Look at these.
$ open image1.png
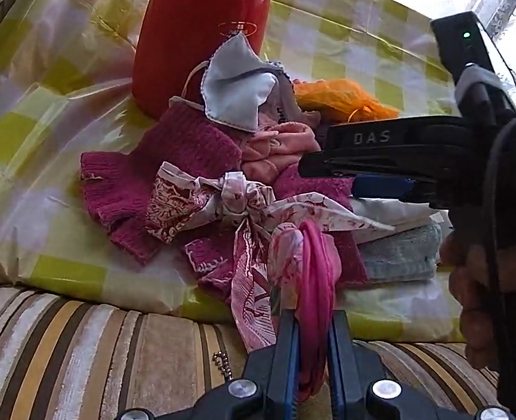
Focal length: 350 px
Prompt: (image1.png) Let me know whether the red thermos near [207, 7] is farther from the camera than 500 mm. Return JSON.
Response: {"result": false}

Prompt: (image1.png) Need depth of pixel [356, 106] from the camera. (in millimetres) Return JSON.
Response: {"result_mm": 326}

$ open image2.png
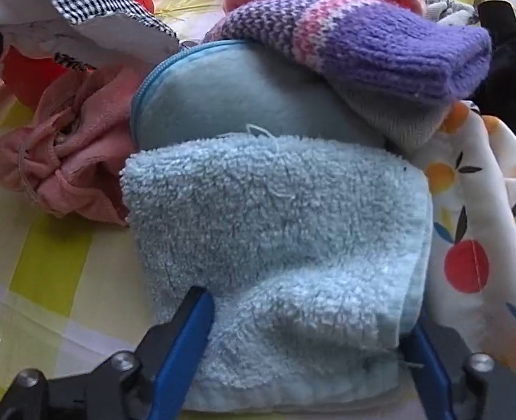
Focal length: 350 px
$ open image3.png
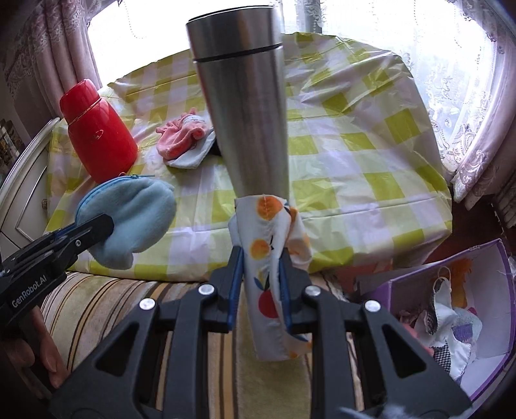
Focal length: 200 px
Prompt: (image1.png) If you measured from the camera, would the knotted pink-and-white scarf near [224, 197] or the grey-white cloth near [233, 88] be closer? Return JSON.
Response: {"result": "knotted pink-and-white scarf"}

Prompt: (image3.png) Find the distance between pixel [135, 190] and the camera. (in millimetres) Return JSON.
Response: {"result_mm": 143}

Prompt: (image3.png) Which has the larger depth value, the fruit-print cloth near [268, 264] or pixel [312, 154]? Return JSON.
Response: {"result": "pixel [312, 154]"}

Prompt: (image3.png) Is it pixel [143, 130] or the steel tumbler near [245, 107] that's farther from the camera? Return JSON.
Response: {"result": "pixel [143, 130]"}

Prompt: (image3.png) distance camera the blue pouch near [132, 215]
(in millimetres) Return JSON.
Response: {"result_mm": 136}

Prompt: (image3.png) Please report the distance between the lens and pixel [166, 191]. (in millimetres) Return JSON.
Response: {"result_mm": 155}

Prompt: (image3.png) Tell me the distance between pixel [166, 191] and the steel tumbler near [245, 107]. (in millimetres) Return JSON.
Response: {"result_mm": 95}

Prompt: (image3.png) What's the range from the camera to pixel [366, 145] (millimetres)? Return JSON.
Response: {"result_mm": 316}

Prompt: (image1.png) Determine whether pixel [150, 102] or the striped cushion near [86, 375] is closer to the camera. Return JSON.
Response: {"result": "striped cushion near [86, 375]"}

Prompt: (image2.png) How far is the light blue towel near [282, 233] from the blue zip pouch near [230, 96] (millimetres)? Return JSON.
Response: {"result_mm": 49}

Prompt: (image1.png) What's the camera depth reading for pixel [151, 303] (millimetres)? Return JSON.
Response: {"result_mm": 219}

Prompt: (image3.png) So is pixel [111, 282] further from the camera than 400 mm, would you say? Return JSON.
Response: {"result": false}

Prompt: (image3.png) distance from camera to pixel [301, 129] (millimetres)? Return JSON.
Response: {"result_mm": 358}

